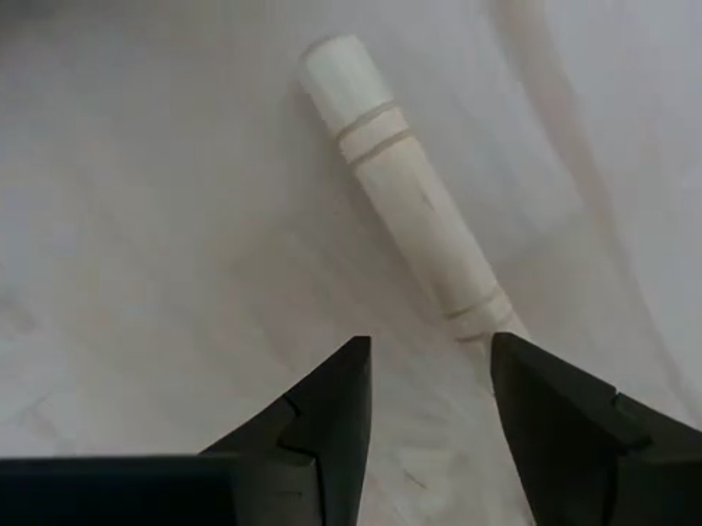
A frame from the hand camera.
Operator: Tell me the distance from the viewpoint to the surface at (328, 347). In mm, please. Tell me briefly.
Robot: Estimated at 140 mm.
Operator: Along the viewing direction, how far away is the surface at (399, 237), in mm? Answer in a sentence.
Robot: I'd say 125 mm.
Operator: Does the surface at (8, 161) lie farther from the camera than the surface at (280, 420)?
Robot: yes
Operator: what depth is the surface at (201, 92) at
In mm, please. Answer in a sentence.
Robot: The surface at (201, 92) sits about 124 mm away.
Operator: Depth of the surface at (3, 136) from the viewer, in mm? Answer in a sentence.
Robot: It's roughly 128 mm from the lens.
